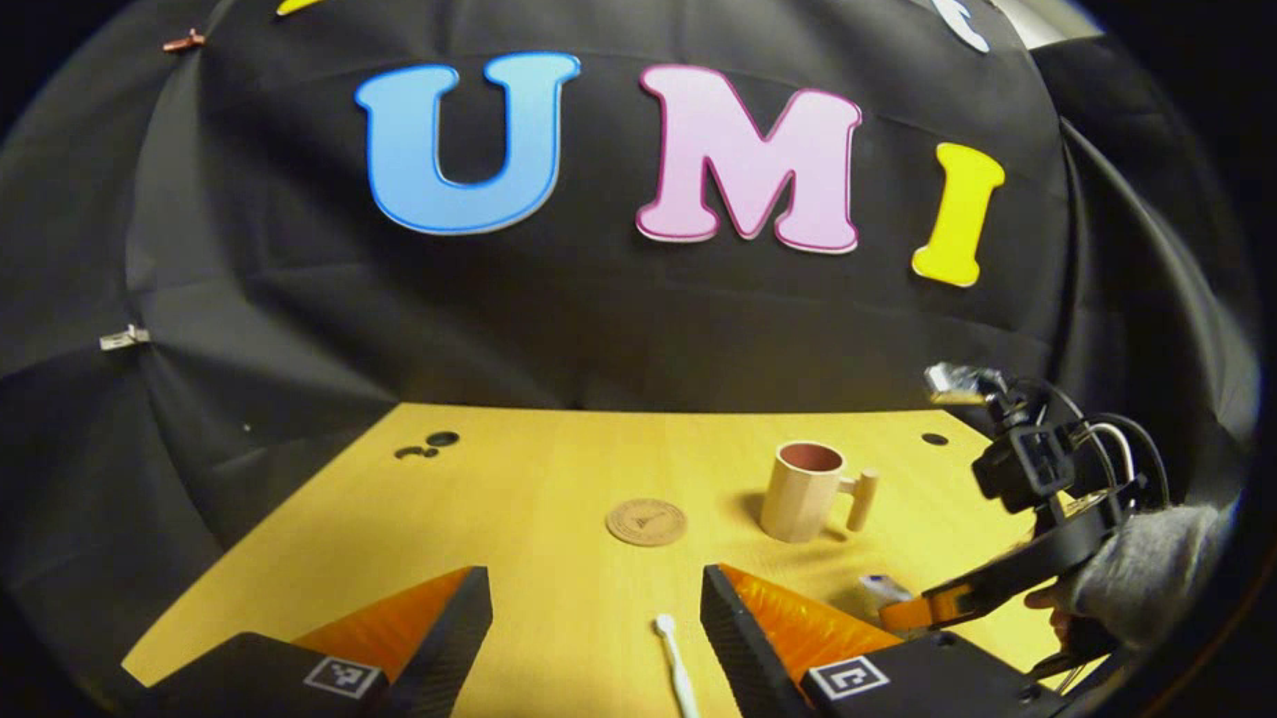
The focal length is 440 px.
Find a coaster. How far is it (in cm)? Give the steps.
Pixel: (646, 521)
Opposite edges: (607, 518), (687, 526)
Size in pixels = sqrt((687 - 607)**2 + (526 - 518)**2) = 80 px
Real size ~ 9.1 cm
Distance = focal length * real size / size in pixels = 440 * 9.1 / 80 = 50.0 cm
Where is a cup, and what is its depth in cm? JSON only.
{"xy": [804, 490], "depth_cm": 39.0}
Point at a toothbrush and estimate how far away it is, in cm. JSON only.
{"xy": [684, 697], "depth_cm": 23.2}
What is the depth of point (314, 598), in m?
0.300
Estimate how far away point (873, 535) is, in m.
0.397
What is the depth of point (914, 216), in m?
0.561
